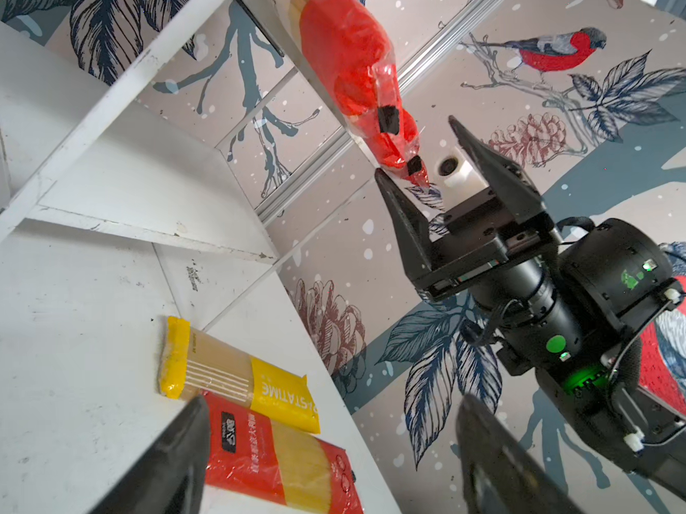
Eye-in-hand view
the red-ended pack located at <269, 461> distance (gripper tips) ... 0.39m
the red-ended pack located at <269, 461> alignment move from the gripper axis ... left 0.07m, down 0.34m
